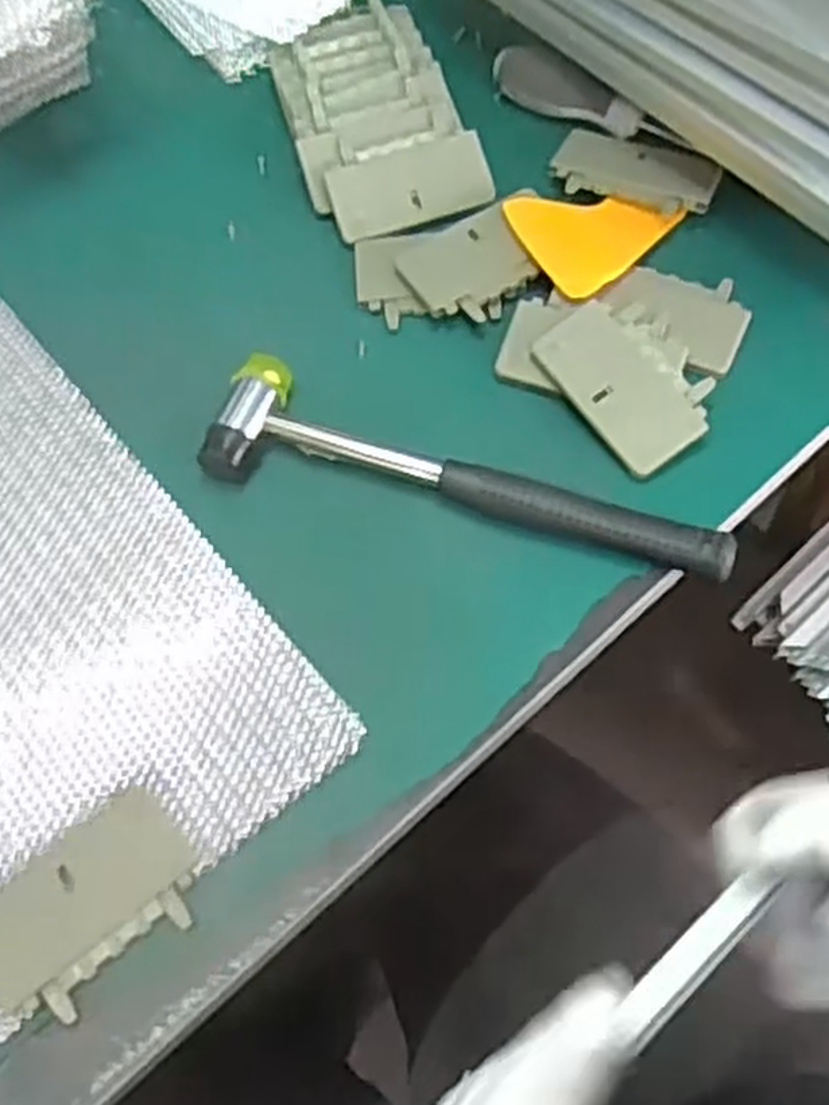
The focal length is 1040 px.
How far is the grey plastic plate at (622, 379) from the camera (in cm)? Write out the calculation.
Edge pixels: (571, 310), (689, 447)
Real span: about 8.5 cm
Apparent span = sqrt((689 - 571)^2 + (447 - 310)^2) = 181 px
Distance = focal length * real span / apparent span = 1040 * 8.5 / 181 = 48.8 cm
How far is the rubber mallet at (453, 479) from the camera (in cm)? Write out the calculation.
Edge pixels: (205, 434), (738, 543)
Real span: about 24.9 cm
Apparent span = sqrt((738 - 205)^2 + (543 - 434)^2) = 544 px
Distance = focal length * real span / apparent span = 1040 * 24.9 / 544 = 47.6 cm
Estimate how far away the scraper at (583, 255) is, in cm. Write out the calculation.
Edge pixels: (501, 209), (686, 214)
Real span: about 9.5 cm
Apparent span = sqrt((686 - 501)^2 + (214 - 209)^2) = 185 px
Distance = focal length * real span / apparent span = 1040 * 9.5 / 185 = 53.4 cm
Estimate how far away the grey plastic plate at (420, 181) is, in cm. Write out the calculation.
Edge pixels: (332, 210), (488, 163)
Real span: about 8.6 cm
Apparent span = sqrt((488 - 332)^2 + (210 - 163)^2) = 163 px
Distance = focal length * real span / apparent span = 1040 * 8.6 / 163 = 54.9 cm
